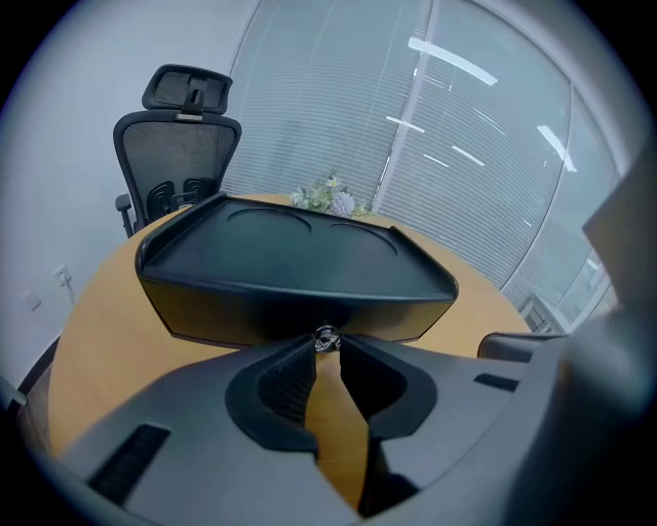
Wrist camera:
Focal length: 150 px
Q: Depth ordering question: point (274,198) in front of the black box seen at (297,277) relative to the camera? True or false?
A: False
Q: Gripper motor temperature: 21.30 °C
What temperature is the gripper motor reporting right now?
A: 21.30 °C
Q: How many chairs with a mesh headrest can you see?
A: Just one
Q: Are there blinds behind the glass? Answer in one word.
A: Yes
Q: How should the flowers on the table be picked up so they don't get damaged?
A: Grip them gently from low down, without squeezing the blooms.
